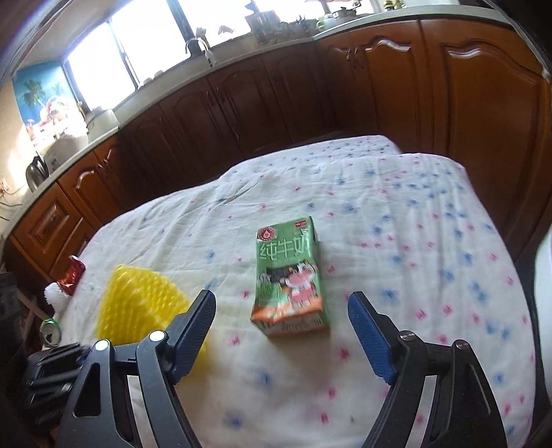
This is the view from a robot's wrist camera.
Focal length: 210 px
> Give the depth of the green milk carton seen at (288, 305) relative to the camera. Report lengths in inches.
approx. 4.9 in
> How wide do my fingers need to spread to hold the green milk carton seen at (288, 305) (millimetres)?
approx. 44 mm
